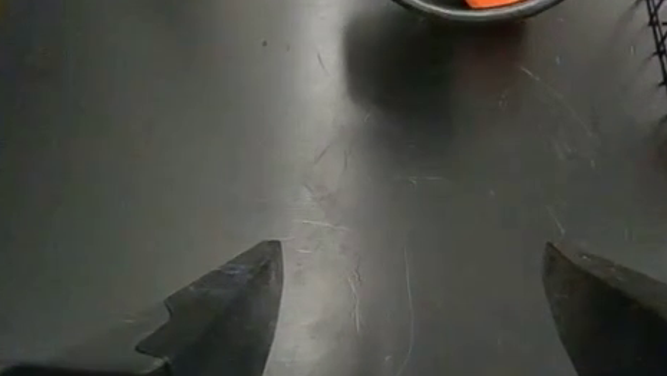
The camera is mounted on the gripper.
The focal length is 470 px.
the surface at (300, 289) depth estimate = 270 millimetres
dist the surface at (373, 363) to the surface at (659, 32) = 310 millimetres
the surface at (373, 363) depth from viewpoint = 252 millimetres
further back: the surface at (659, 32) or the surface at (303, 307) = The surface at (659, 32)
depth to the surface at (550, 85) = 310 millimetres
